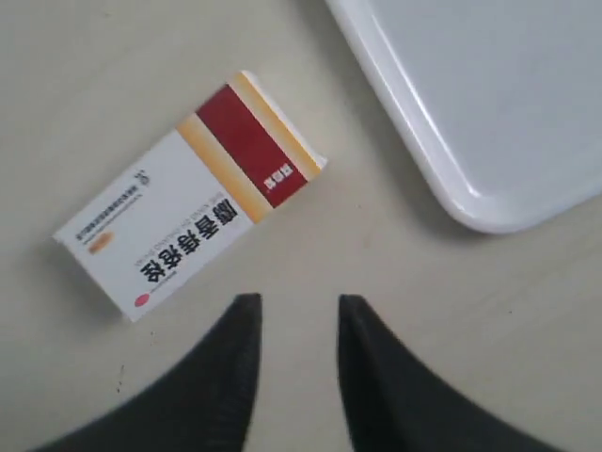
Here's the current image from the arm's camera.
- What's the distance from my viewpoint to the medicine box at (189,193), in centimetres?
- 22.1 cm.
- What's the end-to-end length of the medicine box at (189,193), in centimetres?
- 12.5 cm.
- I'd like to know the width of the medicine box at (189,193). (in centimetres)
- 5.9 cm.
